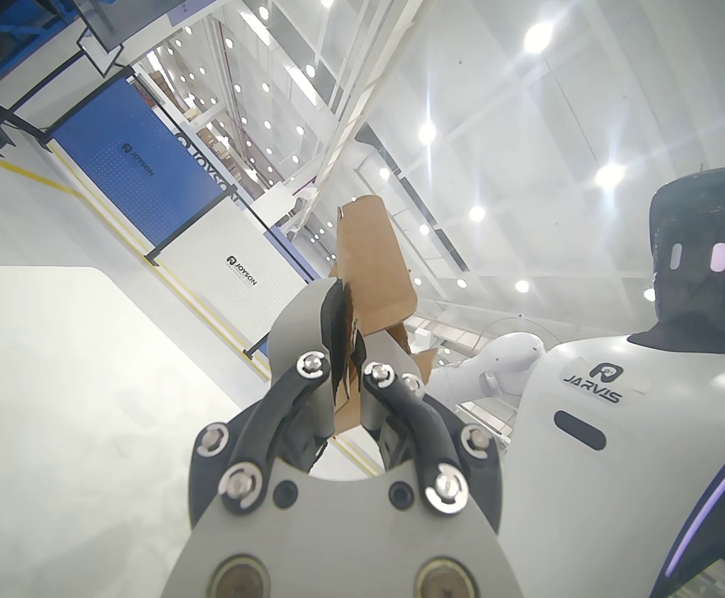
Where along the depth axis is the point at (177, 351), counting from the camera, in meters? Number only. 0.619
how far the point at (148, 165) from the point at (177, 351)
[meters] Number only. 2.885
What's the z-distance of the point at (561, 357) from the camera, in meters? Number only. 0.396
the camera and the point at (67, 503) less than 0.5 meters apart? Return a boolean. true
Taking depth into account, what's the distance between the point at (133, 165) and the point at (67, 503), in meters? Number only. 3.317
